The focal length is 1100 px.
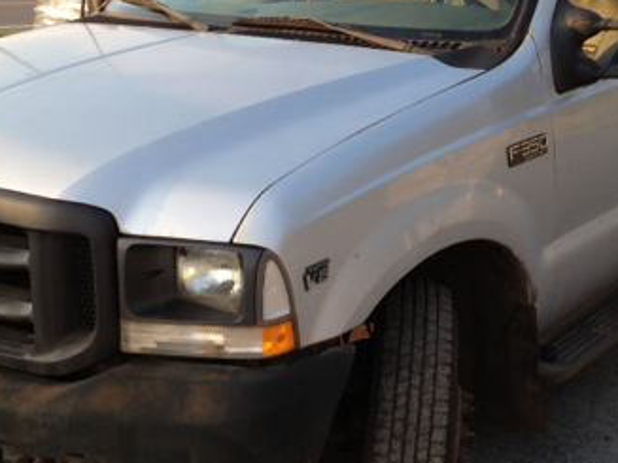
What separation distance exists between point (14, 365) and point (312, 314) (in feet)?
2.25

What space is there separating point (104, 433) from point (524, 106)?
1.55 meters

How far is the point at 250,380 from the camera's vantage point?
2.39m

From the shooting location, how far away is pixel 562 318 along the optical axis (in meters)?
3.71

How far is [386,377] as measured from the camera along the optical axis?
9.23 ft

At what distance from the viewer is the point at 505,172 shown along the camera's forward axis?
10.3 feet

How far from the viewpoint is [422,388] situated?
2818 millimetres

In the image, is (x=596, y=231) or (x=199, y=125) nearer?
(x=199, y=125)

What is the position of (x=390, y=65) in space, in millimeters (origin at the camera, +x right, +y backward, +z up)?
(232, -3112, 475)

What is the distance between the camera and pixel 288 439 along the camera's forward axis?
245 cm

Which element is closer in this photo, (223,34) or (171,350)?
(171,350)

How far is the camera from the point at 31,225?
7.99 ft

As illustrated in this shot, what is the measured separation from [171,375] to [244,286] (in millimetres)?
254

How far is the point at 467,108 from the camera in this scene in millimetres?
2985

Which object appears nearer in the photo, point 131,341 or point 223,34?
point 131,341

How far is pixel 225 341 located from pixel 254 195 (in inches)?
12.8

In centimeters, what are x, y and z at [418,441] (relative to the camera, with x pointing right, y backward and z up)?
(28, -281, -53)

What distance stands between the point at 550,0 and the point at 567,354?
1.14 m

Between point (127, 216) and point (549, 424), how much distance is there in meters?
2.10

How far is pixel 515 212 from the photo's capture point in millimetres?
3191

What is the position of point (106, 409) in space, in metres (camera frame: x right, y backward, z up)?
(-0.43, -2.40, -0.38)
